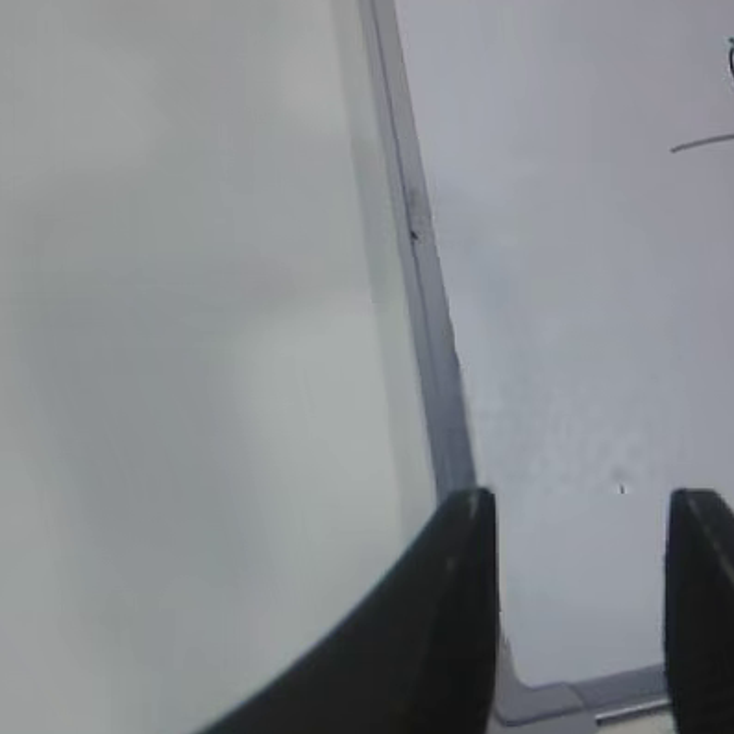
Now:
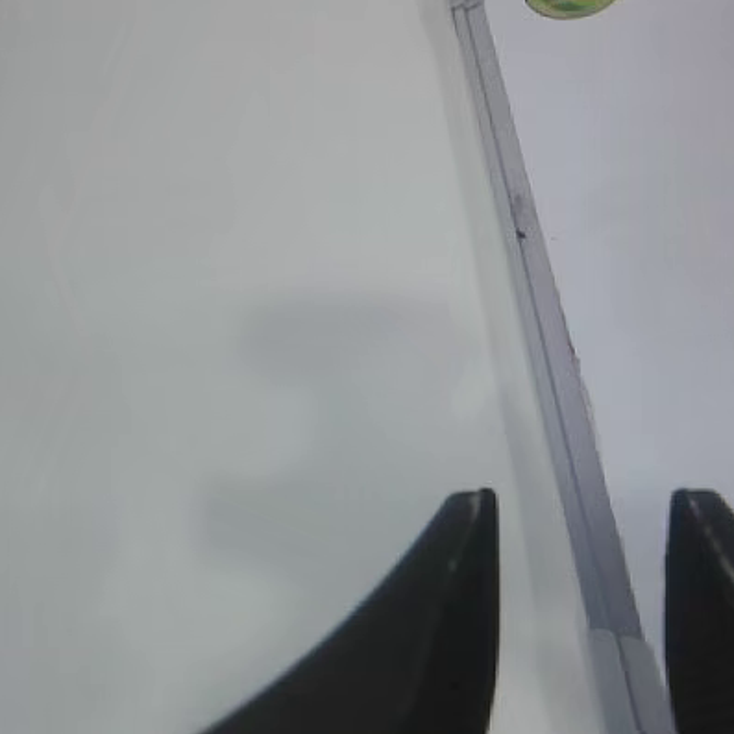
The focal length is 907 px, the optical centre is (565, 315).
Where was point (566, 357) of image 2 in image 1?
[452, 371]
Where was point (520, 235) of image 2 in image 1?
[413, 236]
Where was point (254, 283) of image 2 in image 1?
[141, 262]
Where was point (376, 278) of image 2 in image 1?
[268, 268]
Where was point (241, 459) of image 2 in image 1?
[136, 453]
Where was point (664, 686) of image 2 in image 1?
[517, 682]
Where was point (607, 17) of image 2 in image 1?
out of view
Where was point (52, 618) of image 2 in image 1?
out of view
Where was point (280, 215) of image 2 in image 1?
[166, 185]
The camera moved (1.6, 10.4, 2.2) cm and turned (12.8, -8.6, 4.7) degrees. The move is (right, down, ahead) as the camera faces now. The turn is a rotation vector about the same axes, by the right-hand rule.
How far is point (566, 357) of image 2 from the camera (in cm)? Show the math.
In image 1: (452, 371)
Lens distortion: small
Corrected for the turn = (452, 371) rotated by (-12.8, 8.6, -4.7) degrees = (601, 584)
Shift in y = 584 - 357 = 227 px
Pixels from centre = 584 - 315 = 269 px
Depth = (focal length * move down - pixels from centre * move ahead) / shift = (907 * 10.4 - 269 * 2.2) / 227 = (9432.8 - 591.8) / 227 = 8841 / 227 = 38.9 cm
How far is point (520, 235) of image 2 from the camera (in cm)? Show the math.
In image 1: (413, 236)
Lens distortion: small
Corrected for the turn = (413, 236) rotated by (-12.8, 8.6, -4.7) degrees = (553, 447)
Shift in y = 447 - 235 = 212 px
Pixels from centre = 447 - 315 = 132 px
Depth = (focal length * move down - pixels from centre * move ahead) / shift = (907 * 10.4 - 132 * 2.2) / 212 = (9432.8 - 290.4) / 212 = 9142.4 / 212 = 43.1 cm
